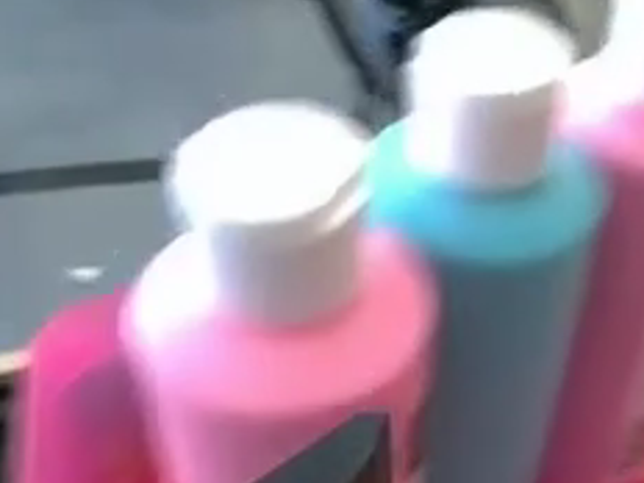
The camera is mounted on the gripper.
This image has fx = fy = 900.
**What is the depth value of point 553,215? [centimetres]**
That's 16.5 centimeters.

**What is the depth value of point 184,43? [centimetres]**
That's 224.7 centimeters.

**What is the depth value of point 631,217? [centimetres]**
That's 18.5 centimeters.

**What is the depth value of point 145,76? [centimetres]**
That's 213.8 centimeters.

